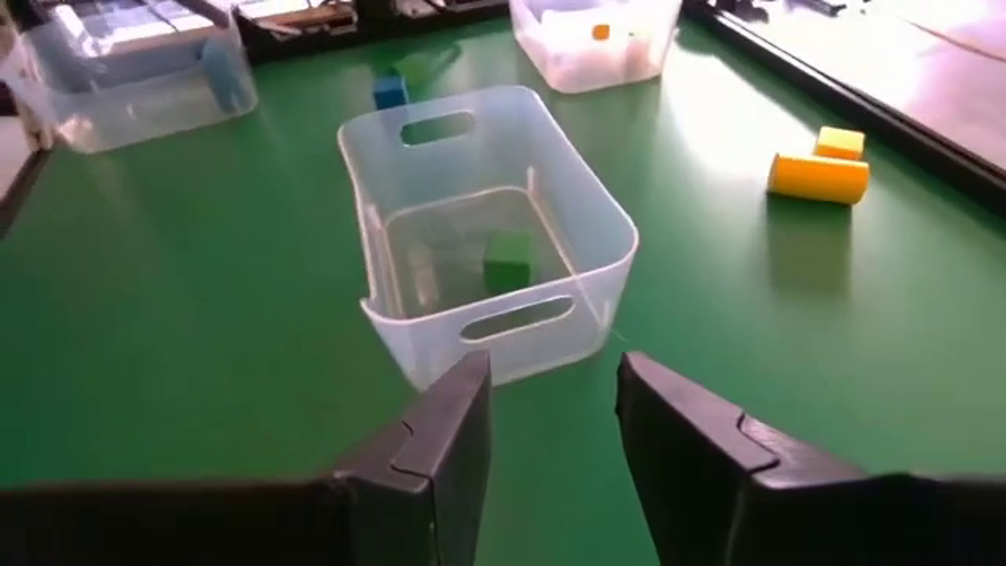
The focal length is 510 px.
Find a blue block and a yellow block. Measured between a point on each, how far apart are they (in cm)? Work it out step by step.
Blue block: at (389, 87), depth ≈ 49.0 cm
Yellow block: at (815, 178), depth ≈ 36.8 cm
Difference across the image ≈ 35.5 cm
Depth difference = 49.0 − 36.8 = 12.2 cm
Distance = √(difference across the image² + depth difference²) = √(35.5² + 12.2²) = 37.5 cm
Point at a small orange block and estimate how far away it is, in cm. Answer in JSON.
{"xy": [602, 30], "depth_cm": 47.9}
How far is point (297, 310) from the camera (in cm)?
34.2
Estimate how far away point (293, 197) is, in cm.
43.0
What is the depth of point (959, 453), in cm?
25.2
